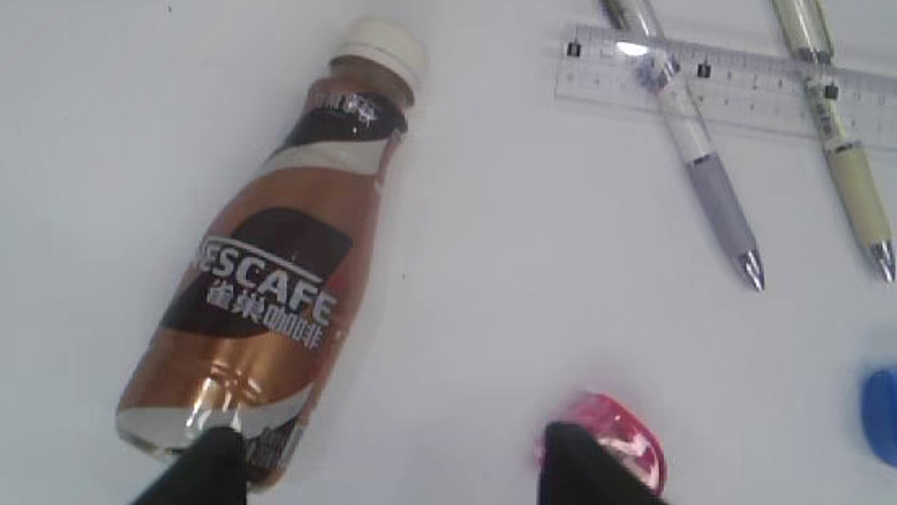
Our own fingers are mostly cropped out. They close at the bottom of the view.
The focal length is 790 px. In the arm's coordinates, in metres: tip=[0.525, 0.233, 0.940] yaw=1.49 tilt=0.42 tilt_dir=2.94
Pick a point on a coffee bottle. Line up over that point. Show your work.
Coffee bottle: at (243, 348)
Spot straight below the gripper: (363, 380)
Error right in the image ≈ -0.037 m
Error up in the image ≈ 0.014 m
Image right, in the arm's axes = (cos(yaw), sin(yaw)) = (cos(1.49), sin(1.49)) = (0.081, 0.997)
Image up, in the arm's axes = (-sin(yaw), cos(yaw)) = (-0.997, 0.081)
Move = error right × image right + error up × image up = -0.037 × (0.081, 0.997) + 0.014 × (-0.997, 0.081) = (-0.017, -0.036) m
Target = tip + move = (0.525, 0.233) + (-0.017, -0.036) = (0.508, 0.197) m
Length of the move = √((-0.017)² + (-0.036)²) = 0.040 m
Lined up before moving (within 0.02 m)? 0.040 ≥ 0.02, so no
